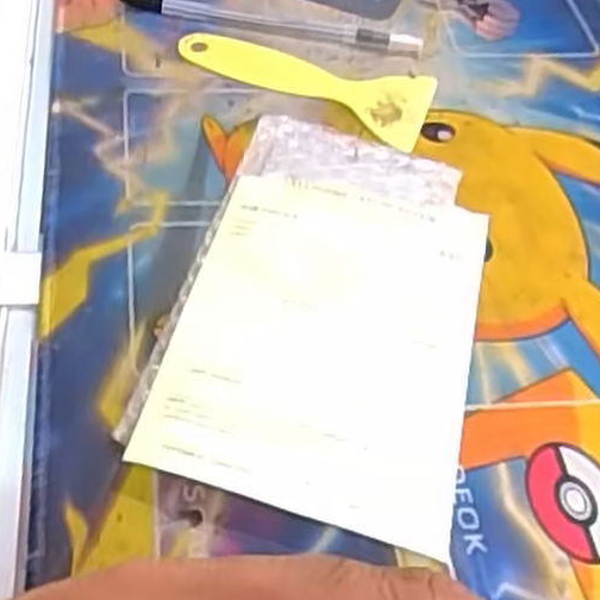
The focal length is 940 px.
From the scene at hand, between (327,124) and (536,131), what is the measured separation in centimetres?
10.0

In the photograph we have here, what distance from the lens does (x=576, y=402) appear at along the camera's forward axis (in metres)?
0.356

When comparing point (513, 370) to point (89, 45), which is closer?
point (513, 370)

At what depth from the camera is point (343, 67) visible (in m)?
0.469

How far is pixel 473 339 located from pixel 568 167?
11.7 centimetres

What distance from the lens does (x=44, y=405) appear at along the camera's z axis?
32.5 centimetres

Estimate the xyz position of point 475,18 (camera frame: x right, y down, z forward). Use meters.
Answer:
(0.094, -0.152, 0.500)

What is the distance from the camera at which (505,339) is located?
1.219ft

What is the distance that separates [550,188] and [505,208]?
0.094 feet

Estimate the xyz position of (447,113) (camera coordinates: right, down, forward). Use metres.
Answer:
(0.070, -0.089, 0.447)

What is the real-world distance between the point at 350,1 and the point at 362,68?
0.055 metres

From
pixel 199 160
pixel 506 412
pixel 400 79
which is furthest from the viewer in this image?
pixel 400 79

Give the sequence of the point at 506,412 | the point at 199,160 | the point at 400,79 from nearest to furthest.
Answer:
the point at 506,412 → the point at 199,160 → the point at 400,79

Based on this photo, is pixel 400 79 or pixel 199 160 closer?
pixel 199 160

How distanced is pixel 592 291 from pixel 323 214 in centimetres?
11.2

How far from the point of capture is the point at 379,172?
40.6cm

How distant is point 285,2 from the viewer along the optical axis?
48.6 cm

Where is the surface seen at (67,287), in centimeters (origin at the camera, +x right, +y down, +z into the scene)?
(-9.0, -0.5, 35.9)

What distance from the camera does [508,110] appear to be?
17.86 inches

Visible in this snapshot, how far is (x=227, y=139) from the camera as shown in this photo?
1.380 feet

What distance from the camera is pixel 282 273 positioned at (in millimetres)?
364

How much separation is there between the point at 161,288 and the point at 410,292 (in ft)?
0.315
